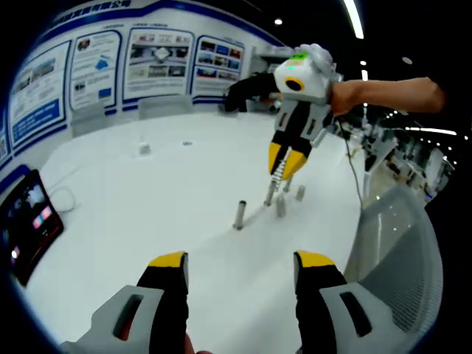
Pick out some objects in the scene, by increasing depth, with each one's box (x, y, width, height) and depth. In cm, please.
1. small metal cylinder: [233, 201, 13, 29]; 25.1 cm
2. small metal cylinder: [264, 181, 13, 25]; 30.1 cm
3. small metal cylinder: [276, 195, 10, 23]; 32.8 cm
4. small metal cylinder: [296, 185, 9, 16]; 37.0 cm
5. white mesh chair: [138, 95, 55, 24]; 85.8 cm

